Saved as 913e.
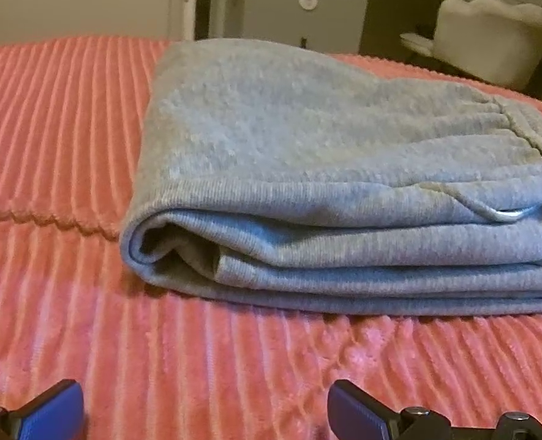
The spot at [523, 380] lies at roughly 20 centimetres from the camera.
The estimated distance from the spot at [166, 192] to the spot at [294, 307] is 8 centimetres.
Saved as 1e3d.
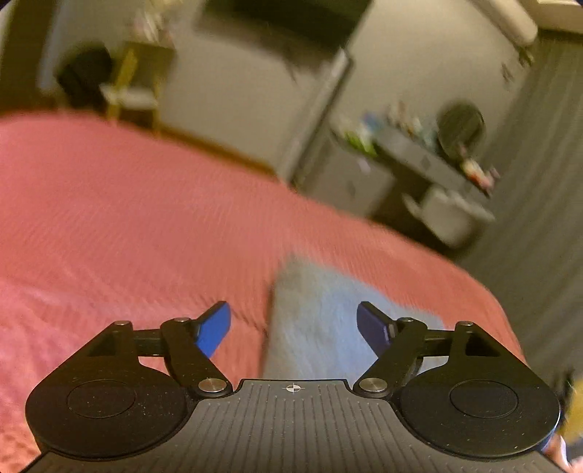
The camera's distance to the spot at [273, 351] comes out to 27 centimetres.
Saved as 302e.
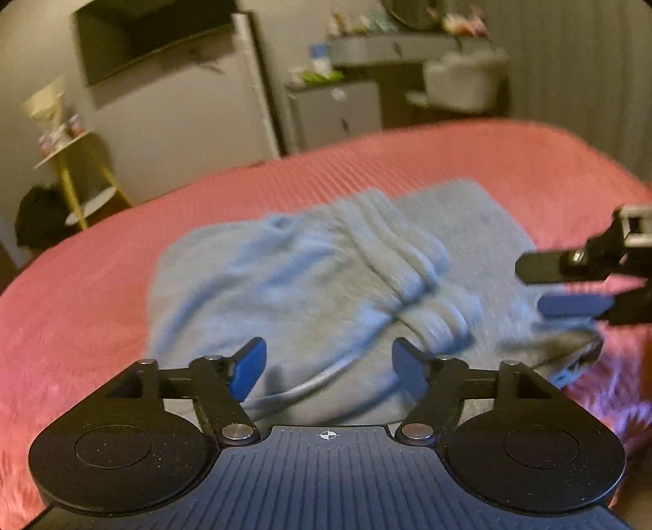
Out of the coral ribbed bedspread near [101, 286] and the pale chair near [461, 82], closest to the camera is the coral ribbed bedspread.
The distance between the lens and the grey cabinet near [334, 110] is 127 centimetres.
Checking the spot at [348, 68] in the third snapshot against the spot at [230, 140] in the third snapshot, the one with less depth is the spot at [348, 68] in the third snapshot.
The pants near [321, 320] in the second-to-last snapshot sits 30 centimetres from the camera.
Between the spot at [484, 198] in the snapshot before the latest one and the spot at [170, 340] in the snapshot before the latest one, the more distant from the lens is the spot at [484, 198] in the snapshot before the latest one.
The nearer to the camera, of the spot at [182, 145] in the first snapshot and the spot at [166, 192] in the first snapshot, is the spot at [166, 192] in the first snapshot.
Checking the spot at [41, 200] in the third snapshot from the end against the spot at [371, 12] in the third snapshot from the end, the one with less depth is the spot at [41, 200] in the third snapshot from the end.
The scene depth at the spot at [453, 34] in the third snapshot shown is 116 centimetres.
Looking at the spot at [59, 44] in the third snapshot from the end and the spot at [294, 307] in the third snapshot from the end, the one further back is the spot at [59, 44] in the third snapshot from the end.
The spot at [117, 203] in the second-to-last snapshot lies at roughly 34 centimetres from the camera.
